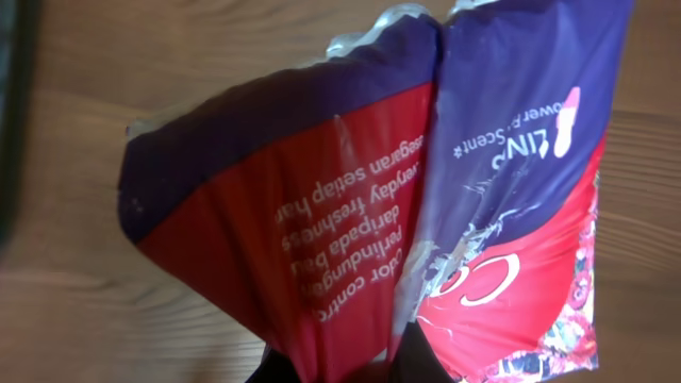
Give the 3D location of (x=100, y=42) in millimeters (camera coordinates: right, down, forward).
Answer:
(-212, -133, 300)

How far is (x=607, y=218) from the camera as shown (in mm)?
410

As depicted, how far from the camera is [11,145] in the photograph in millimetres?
299

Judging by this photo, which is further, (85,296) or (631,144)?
(631,144)

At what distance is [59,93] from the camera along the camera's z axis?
300mm

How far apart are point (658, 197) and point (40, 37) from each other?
0.67 meters

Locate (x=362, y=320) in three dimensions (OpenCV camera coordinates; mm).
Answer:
(4, 25, 67)

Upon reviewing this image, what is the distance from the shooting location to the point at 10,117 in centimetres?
29.2

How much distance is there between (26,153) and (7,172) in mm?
23

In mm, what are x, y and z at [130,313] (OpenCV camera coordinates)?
(-210, 119, 338)

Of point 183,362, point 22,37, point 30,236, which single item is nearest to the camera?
point 22,37

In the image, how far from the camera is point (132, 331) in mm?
341

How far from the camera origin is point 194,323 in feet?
1.15

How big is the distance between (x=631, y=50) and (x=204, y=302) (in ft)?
1.76

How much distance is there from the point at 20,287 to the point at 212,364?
19.1 cm

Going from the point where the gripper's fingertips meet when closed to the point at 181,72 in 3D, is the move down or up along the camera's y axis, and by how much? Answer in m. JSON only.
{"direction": "up", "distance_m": 0.144}

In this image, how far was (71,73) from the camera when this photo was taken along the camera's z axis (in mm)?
300

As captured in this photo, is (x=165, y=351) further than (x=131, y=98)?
Yes

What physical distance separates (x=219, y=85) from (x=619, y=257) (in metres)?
0.50

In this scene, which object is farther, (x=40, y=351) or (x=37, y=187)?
(x=40, y=351)

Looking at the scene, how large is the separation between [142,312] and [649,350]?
2.032ft

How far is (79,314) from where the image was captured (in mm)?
330

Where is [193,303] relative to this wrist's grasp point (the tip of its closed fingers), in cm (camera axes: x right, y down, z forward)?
(-15.0, 7.9, 25.3)

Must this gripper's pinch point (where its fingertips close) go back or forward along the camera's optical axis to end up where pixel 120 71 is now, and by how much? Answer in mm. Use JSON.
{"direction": "forward", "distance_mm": 211}

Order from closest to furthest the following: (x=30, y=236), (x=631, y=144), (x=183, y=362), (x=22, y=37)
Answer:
(x=22, y=37)
(x=30, y=236)
(x=183, y=362)
(x=631, y=144)

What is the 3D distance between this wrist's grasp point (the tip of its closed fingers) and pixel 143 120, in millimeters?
303

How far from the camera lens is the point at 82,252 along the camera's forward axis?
12.70 inches
